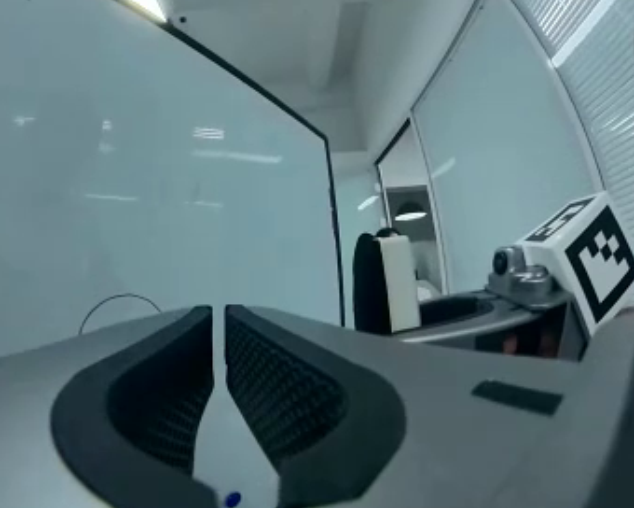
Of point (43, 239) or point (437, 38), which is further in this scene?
point (437, 38)

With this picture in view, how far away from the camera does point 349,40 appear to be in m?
2.36

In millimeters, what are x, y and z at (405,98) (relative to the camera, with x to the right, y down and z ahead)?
(720, -1095, 1950)

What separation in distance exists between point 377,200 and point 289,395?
2903 mm

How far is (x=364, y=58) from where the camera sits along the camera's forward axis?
2.42 metres

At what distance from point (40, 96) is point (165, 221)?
8.62 inches

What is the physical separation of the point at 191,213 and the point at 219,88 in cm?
25.1

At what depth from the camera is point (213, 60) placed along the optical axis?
0.41 m

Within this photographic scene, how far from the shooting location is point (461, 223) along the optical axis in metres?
1.68

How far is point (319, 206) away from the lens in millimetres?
737

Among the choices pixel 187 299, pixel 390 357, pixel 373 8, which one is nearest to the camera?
pixel 390 357

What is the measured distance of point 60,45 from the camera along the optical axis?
17.4 cm

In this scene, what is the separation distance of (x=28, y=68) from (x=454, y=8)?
6.035 ft

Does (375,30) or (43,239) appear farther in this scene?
(375,30)

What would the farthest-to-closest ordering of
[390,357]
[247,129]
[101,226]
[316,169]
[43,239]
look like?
[316,169], [247,129], [101,226], [43,239], [390,357]

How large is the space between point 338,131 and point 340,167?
458 millimetres

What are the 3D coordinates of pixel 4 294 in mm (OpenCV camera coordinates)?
(-269, 60, 160)

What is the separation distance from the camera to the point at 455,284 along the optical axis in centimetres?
178.8

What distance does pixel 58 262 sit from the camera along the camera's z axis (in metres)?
0.21

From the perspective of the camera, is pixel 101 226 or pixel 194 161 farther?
pixel 194 161

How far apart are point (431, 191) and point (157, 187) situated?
1895 millimetres

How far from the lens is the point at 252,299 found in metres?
0.48

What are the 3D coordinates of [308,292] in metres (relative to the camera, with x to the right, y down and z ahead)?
(-0.017, 0.084, 0.647)
